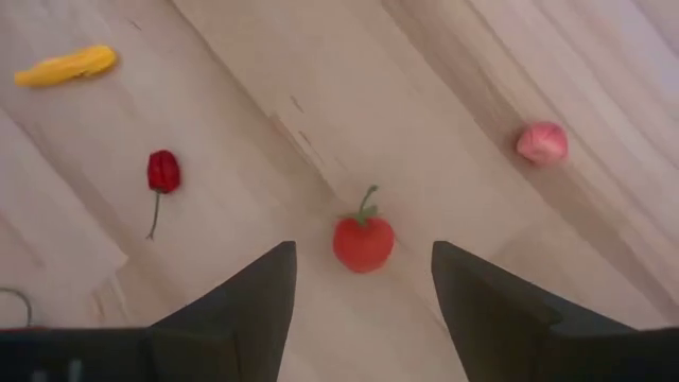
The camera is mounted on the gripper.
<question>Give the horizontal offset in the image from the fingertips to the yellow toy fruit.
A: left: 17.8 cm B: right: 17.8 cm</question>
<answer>A</answer>
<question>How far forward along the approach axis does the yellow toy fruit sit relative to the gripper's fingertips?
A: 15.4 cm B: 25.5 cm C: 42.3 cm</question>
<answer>A</answer>
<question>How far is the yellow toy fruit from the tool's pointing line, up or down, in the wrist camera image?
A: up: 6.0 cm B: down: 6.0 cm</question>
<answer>A</answer>
